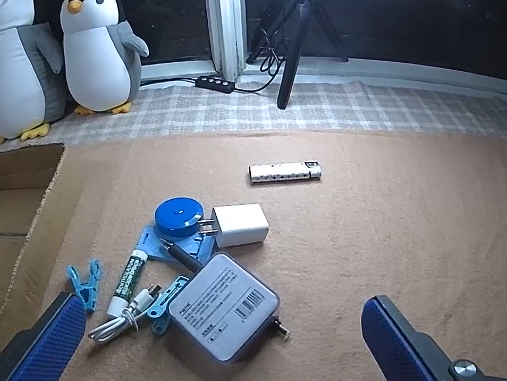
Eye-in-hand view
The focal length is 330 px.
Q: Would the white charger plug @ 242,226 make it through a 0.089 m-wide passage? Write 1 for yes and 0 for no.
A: 1
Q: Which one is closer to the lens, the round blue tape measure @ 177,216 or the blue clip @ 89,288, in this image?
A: blue clip
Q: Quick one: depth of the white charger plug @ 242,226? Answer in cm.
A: 29.5
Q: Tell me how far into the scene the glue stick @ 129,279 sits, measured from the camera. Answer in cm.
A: 28.1
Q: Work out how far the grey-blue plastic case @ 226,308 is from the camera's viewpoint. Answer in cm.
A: 23.8
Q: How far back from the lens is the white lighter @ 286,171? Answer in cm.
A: 36.3
